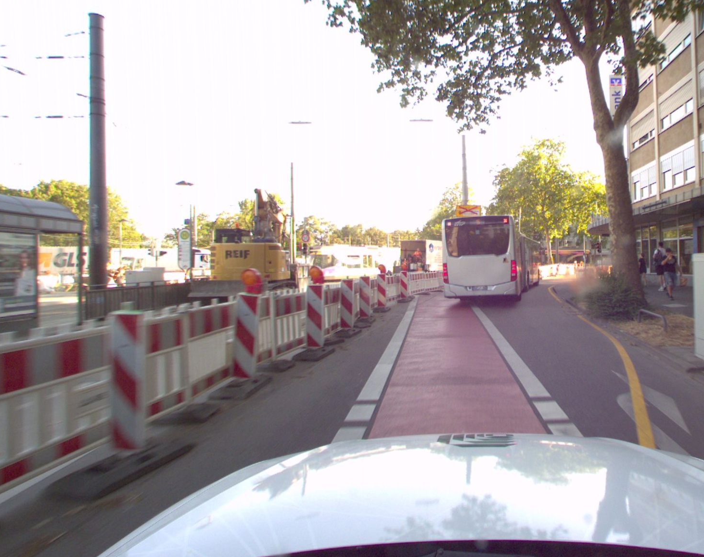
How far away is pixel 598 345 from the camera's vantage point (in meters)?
7.67

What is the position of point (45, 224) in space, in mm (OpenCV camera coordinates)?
(-6487, -1213, 12367)

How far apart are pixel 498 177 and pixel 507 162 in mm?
2838

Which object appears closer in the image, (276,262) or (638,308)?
(638,308)

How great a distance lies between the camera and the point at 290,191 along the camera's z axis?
1297 inches

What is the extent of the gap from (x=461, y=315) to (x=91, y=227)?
10.2 meters

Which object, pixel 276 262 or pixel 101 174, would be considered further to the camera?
pixel 276 262

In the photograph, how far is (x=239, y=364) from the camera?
6.28m

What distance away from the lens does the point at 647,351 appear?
6934 millimetres

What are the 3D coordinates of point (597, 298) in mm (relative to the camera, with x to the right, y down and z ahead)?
(6130, 538, 10607)

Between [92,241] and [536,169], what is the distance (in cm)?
3746

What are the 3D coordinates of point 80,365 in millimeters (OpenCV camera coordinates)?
(-1919, 624, 4131)

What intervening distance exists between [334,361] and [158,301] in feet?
34.9

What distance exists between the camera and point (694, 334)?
590cm

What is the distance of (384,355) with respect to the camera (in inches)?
309

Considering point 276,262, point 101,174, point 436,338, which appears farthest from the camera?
point 276,262

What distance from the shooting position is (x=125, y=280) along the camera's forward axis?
53.2 feet

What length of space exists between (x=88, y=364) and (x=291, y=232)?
28750 mm

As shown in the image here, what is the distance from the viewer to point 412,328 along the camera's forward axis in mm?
10849

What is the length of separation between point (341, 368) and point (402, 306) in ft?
30.7

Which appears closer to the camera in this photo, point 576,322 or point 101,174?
point 576,322

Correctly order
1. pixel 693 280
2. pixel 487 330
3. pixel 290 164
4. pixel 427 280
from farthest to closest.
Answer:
pixel 290 164, pixel 427 280, pixel 487 330, pixel 693 280

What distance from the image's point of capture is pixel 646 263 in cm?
1898
